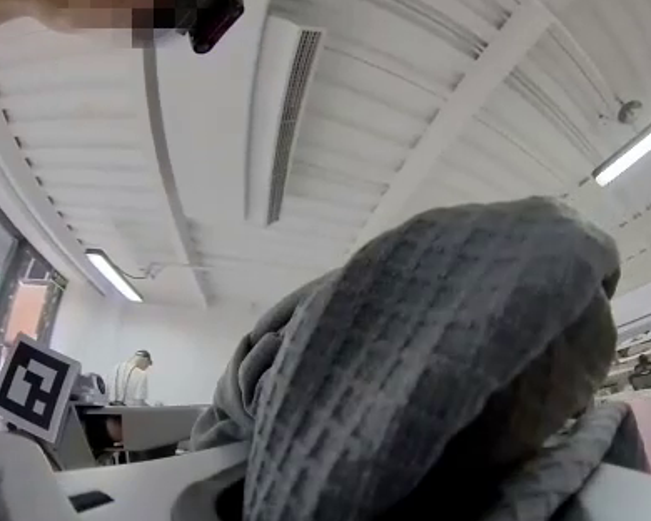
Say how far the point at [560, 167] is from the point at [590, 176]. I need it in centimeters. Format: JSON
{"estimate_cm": 44.2}
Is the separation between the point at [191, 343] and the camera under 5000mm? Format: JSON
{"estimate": true}
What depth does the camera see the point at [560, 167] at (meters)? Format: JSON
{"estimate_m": 1.621}
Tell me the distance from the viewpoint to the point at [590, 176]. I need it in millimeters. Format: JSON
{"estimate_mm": 1588}
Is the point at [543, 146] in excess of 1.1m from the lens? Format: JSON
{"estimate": true}
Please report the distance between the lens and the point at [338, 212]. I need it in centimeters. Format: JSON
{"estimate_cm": 239.2}
